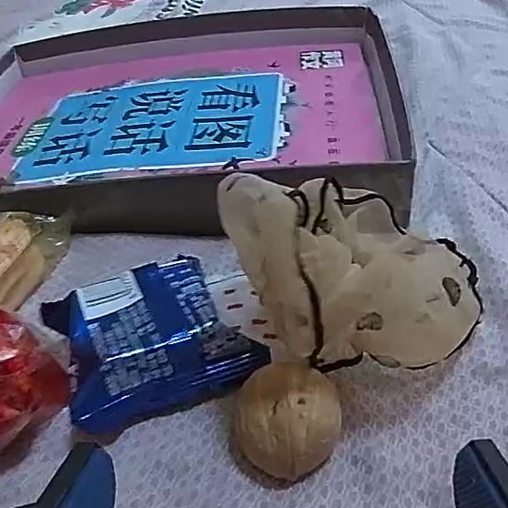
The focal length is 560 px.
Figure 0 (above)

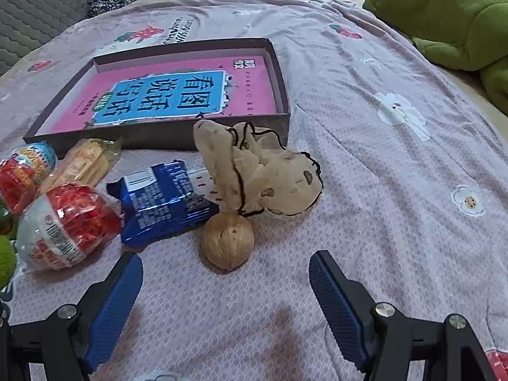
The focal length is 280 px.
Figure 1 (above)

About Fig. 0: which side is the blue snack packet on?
left
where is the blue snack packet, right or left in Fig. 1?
left
